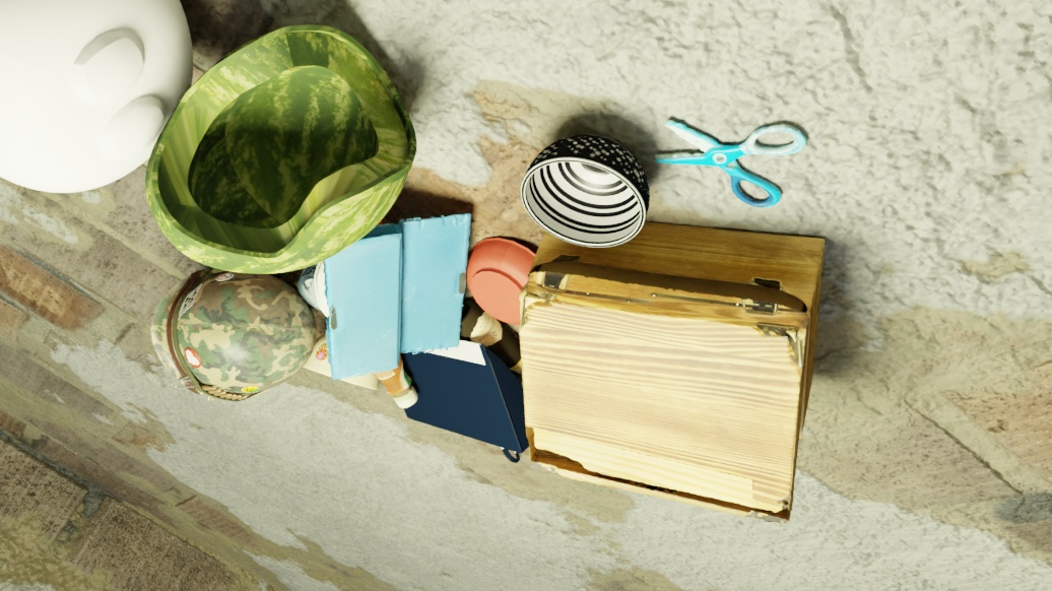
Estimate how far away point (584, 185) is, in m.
0.86
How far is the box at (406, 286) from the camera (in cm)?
109.5
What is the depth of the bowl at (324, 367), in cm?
135.5
